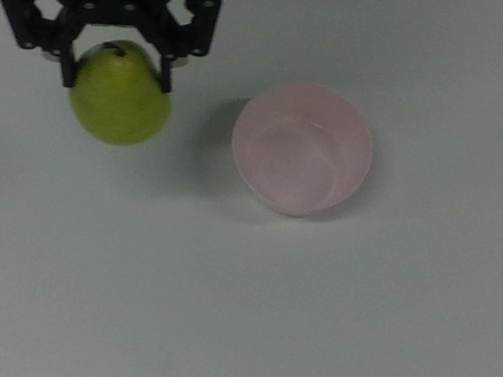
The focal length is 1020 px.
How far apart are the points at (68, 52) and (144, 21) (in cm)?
7.6
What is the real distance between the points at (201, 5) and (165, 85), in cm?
8.7
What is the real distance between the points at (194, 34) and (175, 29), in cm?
2.7
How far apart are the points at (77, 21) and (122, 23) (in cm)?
2.9
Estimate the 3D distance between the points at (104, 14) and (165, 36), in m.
0.043
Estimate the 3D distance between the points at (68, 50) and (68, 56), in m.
0.004
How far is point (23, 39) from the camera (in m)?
0.674
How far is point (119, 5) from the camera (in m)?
0.644
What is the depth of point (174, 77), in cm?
70.9
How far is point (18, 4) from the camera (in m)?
0.646
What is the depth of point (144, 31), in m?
0.655
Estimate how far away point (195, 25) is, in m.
0.657
